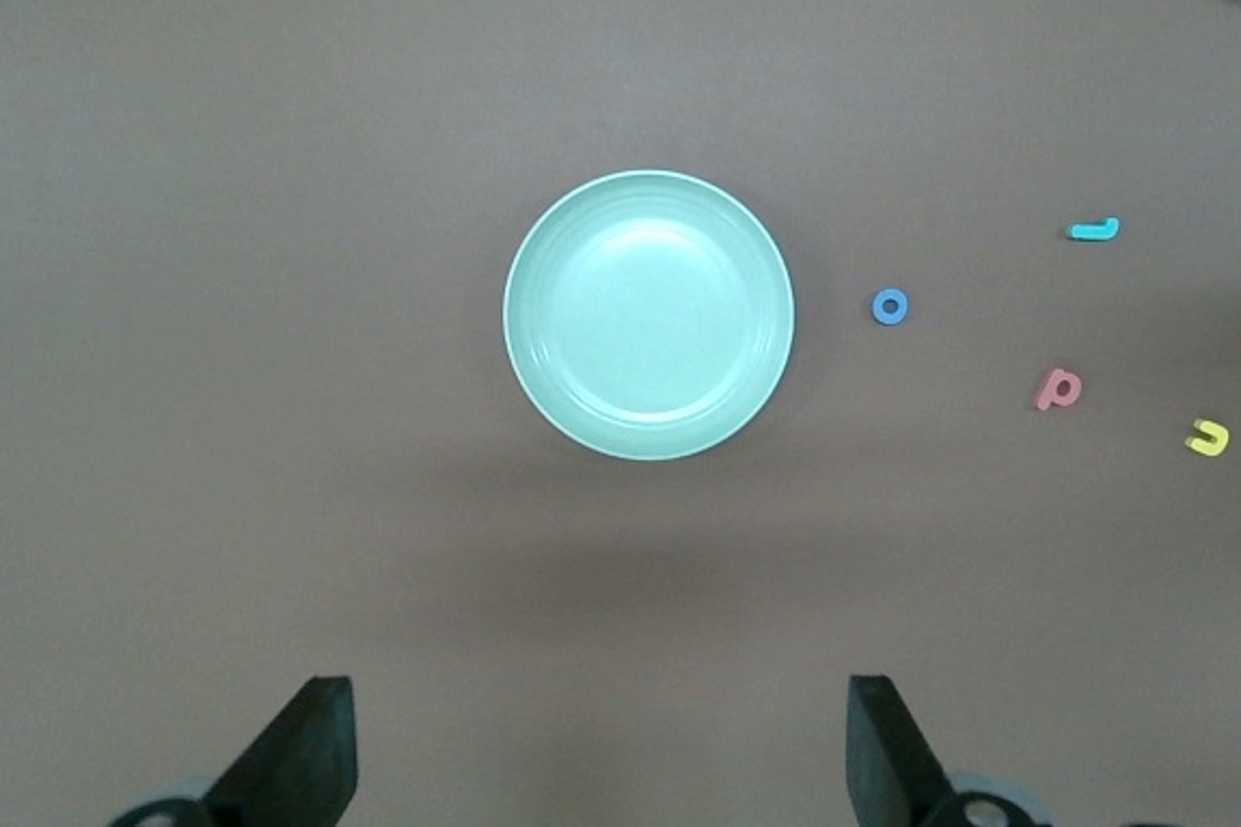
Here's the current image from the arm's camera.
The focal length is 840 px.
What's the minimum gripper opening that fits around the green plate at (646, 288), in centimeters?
~19.4 cm
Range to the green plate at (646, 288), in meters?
~0.582 m
